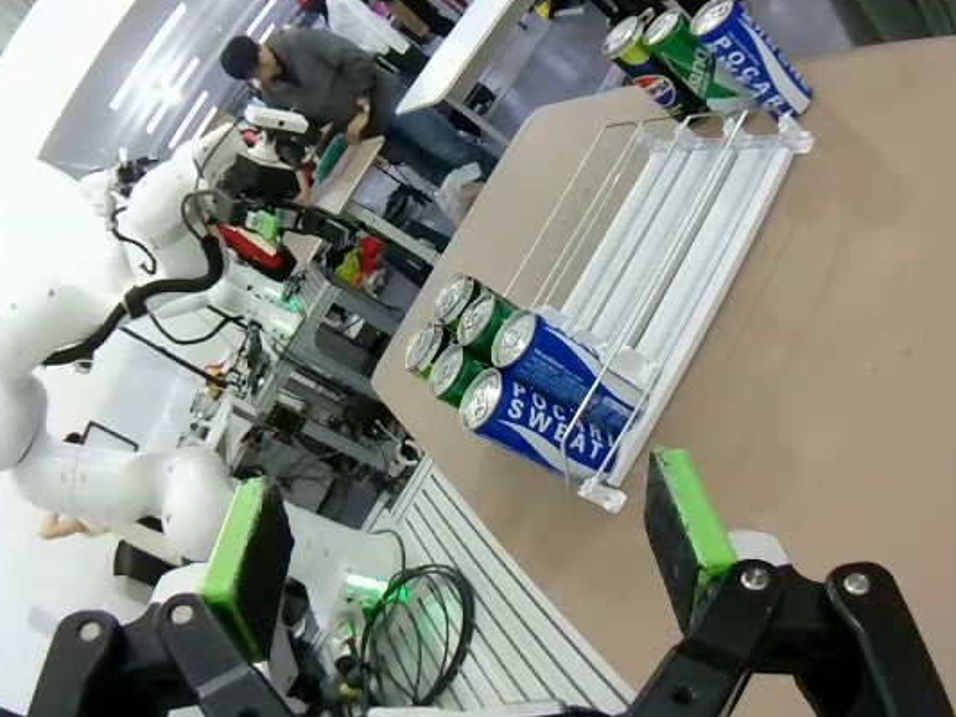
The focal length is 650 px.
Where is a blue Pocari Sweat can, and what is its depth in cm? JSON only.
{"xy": [537, 355], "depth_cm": 48.4}
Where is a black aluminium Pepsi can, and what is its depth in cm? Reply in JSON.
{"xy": [625, 47], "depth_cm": 64.8}
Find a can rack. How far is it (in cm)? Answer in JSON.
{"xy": [644, 298], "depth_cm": 61.9}
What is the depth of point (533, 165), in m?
1.041
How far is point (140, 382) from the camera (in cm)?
250.6
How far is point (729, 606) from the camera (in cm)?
9.7
